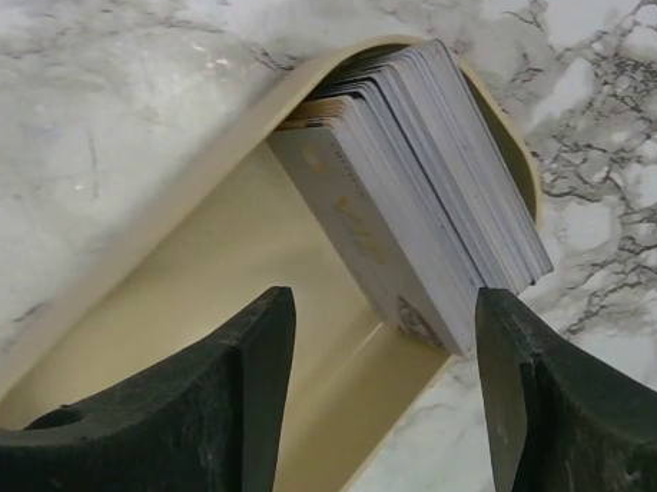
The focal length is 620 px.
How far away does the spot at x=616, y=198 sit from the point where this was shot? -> Around 28.1 cm
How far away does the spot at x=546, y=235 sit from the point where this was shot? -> Around 27.0 cm
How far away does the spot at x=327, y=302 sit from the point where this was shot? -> Around 23.3 cm
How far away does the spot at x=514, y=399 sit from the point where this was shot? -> Around 10.1 cm
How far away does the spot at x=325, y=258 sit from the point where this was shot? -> Around 23.0 cm
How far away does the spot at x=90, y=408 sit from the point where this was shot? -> Around 8.4 cm
